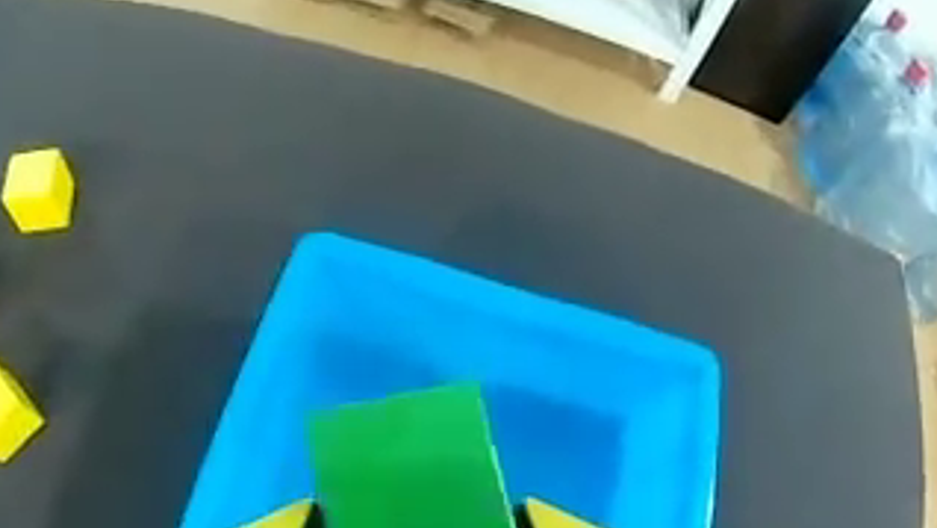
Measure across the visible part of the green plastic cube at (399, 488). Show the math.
Real span ≈ 3.5 cm
Edges: (320, 507), (498, 465)
Span in the image = √((498 - 320)² + (507 - 465)²) = 183 px
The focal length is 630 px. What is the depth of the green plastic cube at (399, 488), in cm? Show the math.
Depth = focal length × real span / span in the image = 630 × 3.5 / 183 = 12.0 cm
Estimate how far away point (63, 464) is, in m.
0.23
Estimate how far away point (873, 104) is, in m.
1.21
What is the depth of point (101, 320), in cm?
26.8
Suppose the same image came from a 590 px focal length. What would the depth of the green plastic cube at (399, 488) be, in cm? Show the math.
Depth = focal length × real span / span in the image = 590 × 3.5 / 183 = 11.3 cm
